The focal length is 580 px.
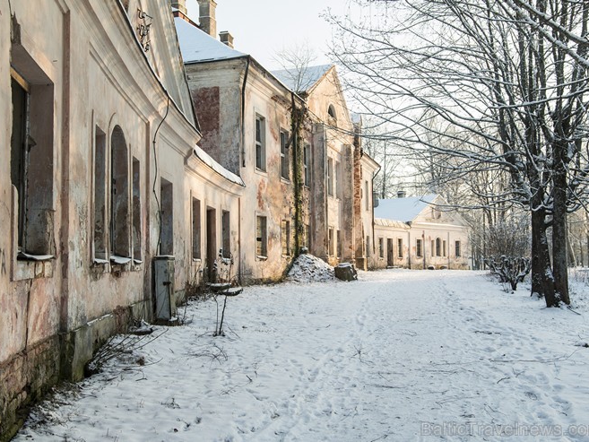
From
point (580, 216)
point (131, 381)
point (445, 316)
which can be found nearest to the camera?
point (131, 381)

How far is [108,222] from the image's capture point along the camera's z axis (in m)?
6.71

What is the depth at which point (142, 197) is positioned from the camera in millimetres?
8664

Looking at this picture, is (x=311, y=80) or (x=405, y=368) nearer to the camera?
(x=405, y=368)

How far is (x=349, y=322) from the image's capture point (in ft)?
32.2

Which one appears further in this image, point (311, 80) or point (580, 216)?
point (580, 216)

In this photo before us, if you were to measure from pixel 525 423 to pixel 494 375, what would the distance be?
1.56 meters

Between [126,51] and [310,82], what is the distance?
1901cm

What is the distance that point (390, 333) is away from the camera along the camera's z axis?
849 cm

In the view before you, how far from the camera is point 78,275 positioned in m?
5.51

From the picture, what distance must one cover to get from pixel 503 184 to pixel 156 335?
11.3m

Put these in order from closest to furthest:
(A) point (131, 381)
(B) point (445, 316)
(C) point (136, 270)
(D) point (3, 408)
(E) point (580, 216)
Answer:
(D) point (3, 408), (A) point (131, 381), (C) point (136, 270), (B) point (445, 316), (E) point (580, 216)

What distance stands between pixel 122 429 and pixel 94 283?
7.90ft

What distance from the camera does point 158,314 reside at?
348 inches

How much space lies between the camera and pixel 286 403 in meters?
4.81

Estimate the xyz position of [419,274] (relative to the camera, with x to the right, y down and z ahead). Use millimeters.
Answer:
(6262, 2704, 29450)

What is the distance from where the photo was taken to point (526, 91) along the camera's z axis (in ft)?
33.2

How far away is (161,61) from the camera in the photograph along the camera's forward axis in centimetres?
1076

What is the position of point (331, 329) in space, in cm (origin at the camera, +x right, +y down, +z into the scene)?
(56, 166, 897)

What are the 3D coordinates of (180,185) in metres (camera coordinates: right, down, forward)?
(-2.23, -0.70, 11.41)

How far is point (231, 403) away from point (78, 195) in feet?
8.04

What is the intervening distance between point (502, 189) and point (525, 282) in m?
4.18
